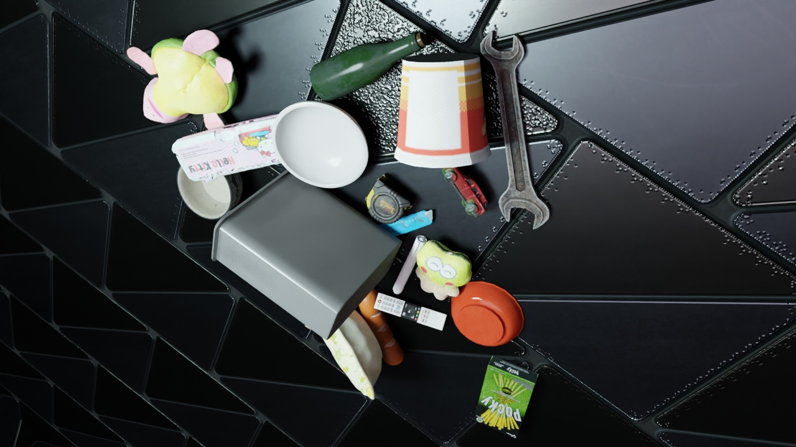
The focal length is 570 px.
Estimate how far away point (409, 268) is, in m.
0.93
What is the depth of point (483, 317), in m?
0.89
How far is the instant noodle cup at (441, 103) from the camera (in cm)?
71.8
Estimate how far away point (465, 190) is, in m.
0.78
